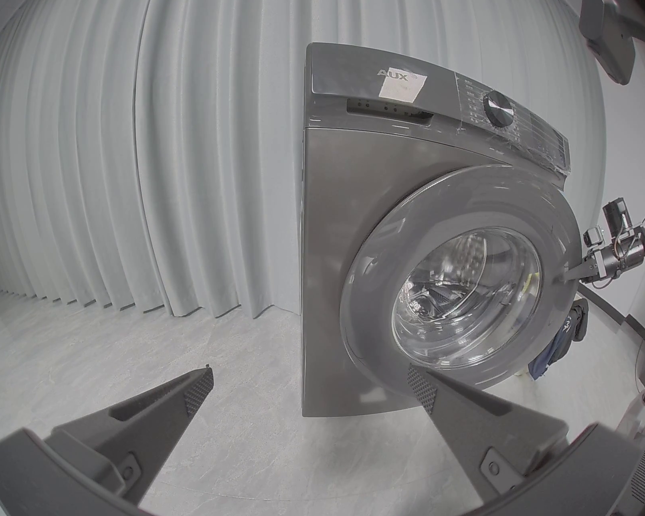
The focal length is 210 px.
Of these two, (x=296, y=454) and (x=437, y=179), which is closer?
(x=437, y=179)

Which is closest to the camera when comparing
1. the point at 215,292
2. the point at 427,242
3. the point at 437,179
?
the point at 437,179

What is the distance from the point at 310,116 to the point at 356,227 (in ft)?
0.534

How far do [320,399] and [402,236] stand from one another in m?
0.458

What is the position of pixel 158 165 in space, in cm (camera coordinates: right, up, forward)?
(-63.3, 37.1, 63.2)

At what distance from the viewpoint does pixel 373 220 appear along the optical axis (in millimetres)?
301

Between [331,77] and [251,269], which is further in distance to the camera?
[251,269]

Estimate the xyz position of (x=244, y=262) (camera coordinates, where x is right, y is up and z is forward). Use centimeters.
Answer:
(-31.5, -1.6, 81.2)

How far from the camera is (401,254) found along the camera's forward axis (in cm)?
29.7

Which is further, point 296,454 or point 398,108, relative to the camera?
point 296,454

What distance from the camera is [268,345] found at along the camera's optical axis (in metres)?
0.804

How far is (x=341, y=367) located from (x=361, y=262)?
268mm

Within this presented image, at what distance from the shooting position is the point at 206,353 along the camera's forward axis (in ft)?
2.351

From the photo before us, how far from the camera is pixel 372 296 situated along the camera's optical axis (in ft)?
1.063

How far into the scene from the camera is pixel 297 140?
66.2 centimetres

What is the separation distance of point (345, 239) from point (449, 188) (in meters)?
0.167

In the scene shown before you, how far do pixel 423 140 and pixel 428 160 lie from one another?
2.9 centimetres

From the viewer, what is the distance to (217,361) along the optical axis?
69.3 centimetres

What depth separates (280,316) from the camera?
0.979 meters

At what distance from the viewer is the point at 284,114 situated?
0.634m

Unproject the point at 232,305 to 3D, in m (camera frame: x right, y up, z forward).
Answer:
(-0.445, -0.237, 0.962)

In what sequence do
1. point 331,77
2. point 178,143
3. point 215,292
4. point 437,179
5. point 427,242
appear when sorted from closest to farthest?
point 331,77, point 437,179, point 427,242, point 178,143, point 215,292

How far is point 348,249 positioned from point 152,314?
1.126 m
